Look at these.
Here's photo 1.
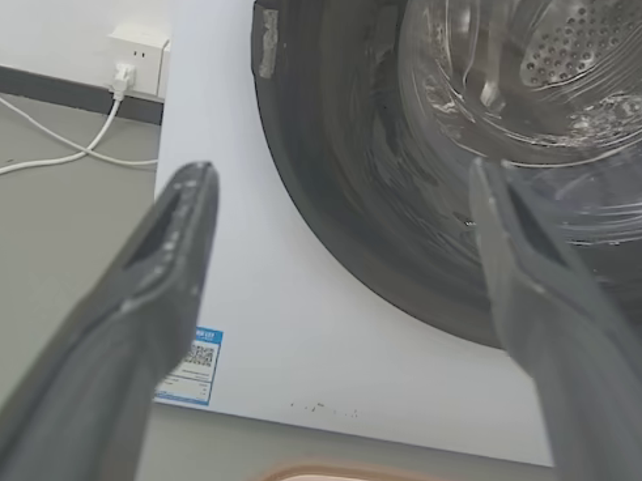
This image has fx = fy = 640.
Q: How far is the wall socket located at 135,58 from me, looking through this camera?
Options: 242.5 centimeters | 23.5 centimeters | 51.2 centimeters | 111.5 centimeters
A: 111.5 centimeters
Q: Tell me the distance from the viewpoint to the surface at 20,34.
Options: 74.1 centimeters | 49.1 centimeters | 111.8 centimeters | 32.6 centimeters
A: 111.8 centimeters
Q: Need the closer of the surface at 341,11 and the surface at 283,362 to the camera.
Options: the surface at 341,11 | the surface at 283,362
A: the surface at 341,11
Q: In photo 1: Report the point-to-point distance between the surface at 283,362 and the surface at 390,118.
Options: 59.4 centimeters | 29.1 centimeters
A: 29.1 centimeters
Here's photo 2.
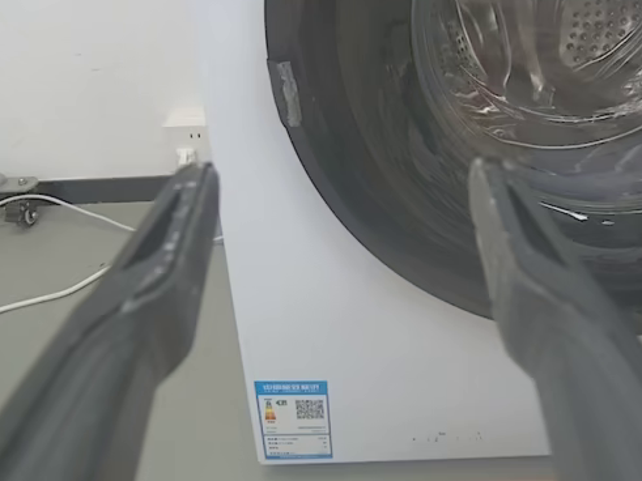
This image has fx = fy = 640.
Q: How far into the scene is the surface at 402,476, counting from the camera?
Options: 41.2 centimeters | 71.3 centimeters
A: 71.3 centimeters
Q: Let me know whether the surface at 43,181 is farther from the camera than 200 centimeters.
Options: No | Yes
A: No
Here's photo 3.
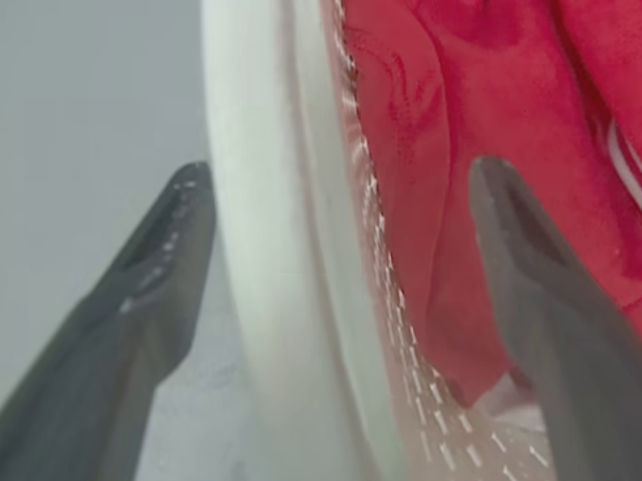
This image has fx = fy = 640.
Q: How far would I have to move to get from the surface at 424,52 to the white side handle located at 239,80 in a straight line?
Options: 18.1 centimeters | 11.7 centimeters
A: 11.7 centimeters
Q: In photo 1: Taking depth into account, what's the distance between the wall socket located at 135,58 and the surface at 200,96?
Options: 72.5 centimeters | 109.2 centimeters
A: 72.5 centimeters
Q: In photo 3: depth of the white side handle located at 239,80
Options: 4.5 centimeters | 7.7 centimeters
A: 7.7 centimeters
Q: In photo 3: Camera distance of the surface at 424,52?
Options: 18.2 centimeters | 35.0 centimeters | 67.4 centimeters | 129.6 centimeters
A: 18.2 centimeters
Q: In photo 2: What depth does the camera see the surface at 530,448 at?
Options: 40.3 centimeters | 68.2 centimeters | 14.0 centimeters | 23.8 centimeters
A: 68.2 centimeters
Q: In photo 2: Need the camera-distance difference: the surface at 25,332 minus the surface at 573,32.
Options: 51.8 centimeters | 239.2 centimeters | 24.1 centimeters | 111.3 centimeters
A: 51.8 centimeters
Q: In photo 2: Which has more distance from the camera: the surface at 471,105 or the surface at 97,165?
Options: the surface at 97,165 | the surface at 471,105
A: the surface at 97,165
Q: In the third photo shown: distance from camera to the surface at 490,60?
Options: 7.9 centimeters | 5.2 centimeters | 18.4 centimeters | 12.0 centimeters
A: 18.4 centimeters
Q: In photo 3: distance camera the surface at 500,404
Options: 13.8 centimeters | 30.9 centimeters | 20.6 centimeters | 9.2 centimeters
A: 20.6 centimeters
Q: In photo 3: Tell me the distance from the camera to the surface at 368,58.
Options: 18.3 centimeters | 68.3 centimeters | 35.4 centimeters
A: 18.3 centimeters
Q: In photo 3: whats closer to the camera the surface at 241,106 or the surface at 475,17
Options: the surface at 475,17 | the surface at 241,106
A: the surface at 241,106
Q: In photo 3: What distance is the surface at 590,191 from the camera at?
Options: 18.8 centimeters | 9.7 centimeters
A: 18.8 centimeters
